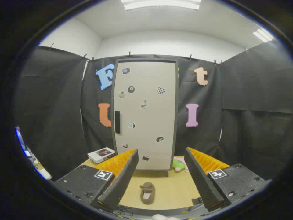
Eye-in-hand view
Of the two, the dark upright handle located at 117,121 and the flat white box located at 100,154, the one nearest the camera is the dark upright handle.
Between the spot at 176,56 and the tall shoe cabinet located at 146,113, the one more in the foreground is the tall shoe cabinet located at 146,113.
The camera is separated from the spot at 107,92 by 115 centimetres.
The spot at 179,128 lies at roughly 111 centimetres from the camera.
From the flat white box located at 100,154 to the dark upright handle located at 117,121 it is 45 centimetres.
